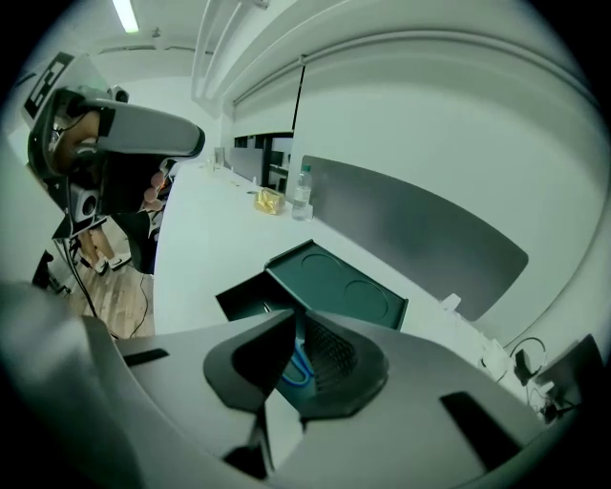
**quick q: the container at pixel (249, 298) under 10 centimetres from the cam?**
No.

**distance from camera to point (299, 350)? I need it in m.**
0.203

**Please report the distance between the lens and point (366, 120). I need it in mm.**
559

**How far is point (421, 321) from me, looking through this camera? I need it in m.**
0.272

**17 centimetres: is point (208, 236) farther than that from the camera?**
Yes.

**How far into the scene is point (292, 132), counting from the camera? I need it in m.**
0.978

